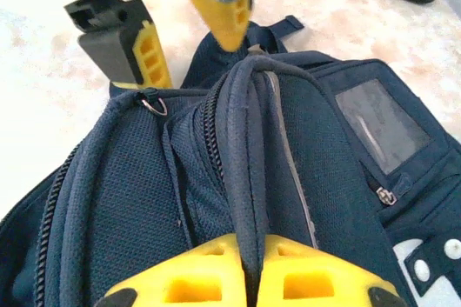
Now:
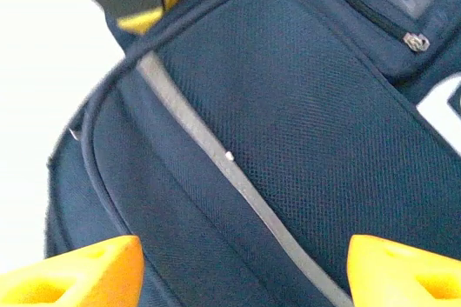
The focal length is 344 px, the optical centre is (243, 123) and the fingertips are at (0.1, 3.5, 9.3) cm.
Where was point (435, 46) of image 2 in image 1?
[399, 205]
